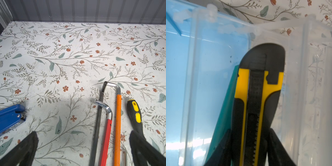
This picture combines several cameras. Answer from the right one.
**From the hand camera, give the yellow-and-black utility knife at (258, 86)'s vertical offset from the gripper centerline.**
Up by 2.1 inches

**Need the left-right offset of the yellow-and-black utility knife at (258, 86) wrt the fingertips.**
Right by 0.3 inches

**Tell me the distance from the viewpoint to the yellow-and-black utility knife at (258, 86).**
2.7 inches

